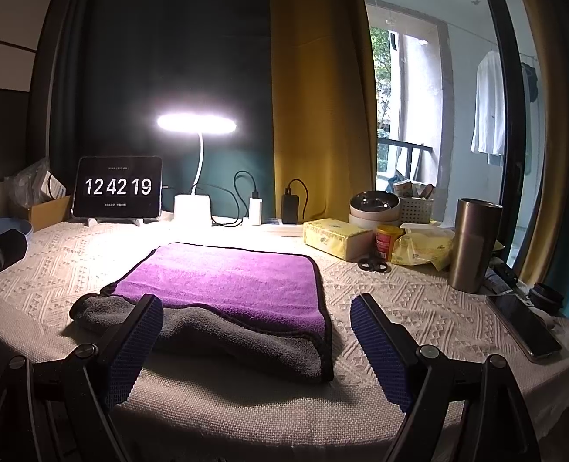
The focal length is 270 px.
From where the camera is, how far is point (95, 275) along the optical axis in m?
0.347

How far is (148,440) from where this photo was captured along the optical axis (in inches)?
5.45

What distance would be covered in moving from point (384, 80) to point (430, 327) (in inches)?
106.75

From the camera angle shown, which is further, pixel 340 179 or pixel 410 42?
pixel 410 42

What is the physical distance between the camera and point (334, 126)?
24.04 inches

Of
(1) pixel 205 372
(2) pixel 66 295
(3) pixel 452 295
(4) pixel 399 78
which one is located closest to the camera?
(1) pixel 205 372

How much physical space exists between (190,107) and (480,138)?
198.0 centimetres

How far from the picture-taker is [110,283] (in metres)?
0.336

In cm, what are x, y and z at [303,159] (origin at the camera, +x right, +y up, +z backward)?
(5.0, 18.5, -67.6)

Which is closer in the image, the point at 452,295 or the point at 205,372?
the point at 205,372

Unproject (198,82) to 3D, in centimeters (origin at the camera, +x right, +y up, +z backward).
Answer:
(-21.4, 38.5, -59.3)

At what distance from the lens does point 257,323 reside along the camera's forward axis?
0.919 ft

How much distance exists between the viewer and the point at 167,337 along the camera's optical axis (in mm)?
227

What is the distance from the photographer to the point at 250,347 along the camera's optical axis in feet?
0.748

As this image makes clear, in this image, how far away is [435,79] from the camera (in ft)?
6.265

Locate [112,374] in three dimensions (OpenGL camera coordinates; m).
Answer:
(-0.049, -0.043, -0.059)

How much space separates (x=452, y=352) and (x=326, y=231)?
1.134ft

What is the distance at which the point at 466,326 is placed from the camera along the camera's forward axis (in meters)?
0.292

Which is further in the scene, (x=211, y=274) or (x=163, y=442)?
(x=211, y=274)

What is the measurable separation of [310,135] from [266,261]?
0.353m

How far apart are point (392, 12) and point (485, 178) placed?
65.18 inches

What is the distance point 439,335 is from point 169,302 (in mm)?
339

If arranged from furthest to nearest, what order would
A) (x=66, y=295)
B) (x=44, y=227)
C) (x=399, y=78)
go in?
(x=399, y=78), (x=44, y=227), (x=66, y=295)
